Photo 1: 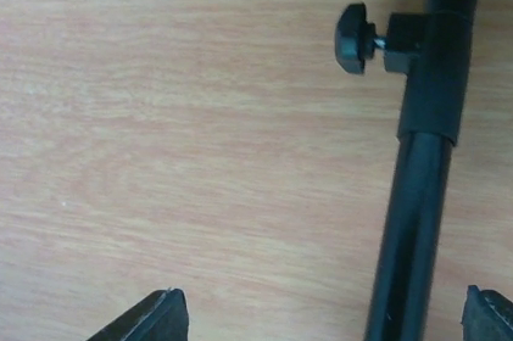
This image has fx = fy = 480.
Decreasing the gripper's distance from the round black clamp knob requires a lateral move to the right.
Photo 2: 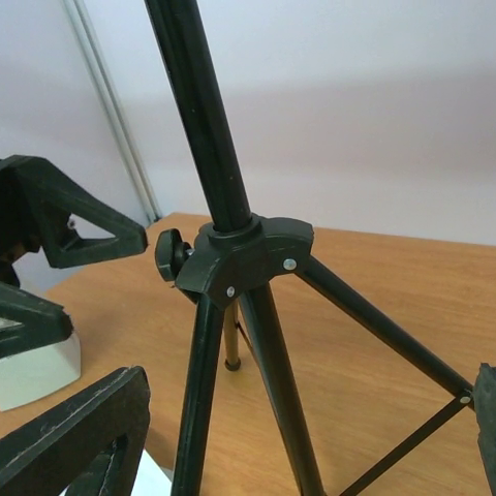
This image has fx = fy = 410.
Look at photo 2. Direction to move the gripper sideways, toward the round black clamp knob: left.
